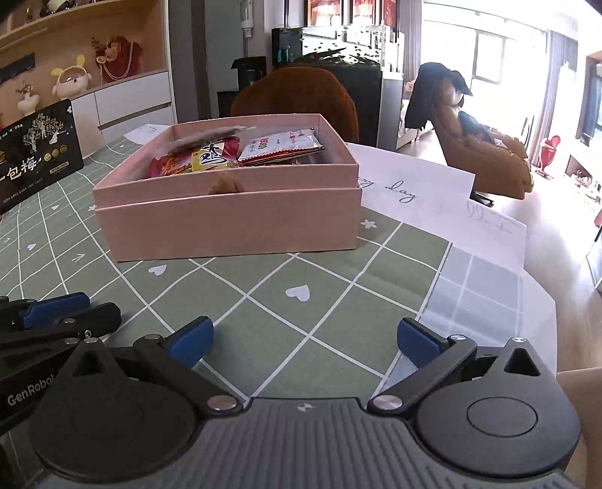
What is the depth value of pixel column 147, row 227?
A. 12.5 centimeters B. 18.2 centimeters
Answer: B. 18.2 centimeters
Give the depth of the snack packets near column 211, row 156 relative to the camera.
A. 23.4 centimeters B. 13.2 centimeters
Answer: A. 23.4 centimeters
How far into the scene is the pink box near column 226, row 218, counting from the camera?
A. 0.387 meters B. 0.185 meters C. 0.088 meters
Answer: B. 0.185 meters
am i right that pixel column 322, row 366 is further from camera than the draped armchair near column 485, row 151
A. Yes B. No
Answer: B. No
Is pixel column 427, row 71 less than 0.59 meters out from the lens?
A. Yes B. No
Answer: B. No
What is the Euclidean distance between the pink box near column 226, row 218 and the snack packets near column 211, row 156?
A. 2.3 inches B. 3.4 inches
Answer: B. 3.4 inches
